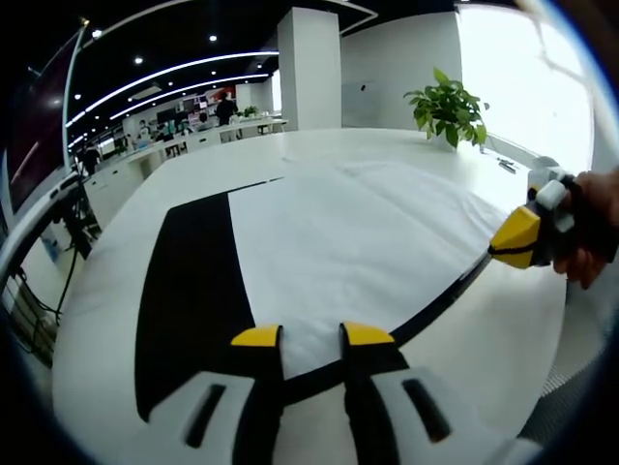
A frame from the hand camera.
Which of the spot at pixel (384, 336) and the spot at pixel (287, 240) is the camera farther from?

spot at pixel (287, 240)

Compute the norm of the vector from the spot at pixel (287, 240) to the spot at pixel (254, 244). Use mm. Leave out the unit.

34

Please tell me the depth of the spot at pixel (254, 244) as seen from the camera. Use mm. Leave out the unit.

198

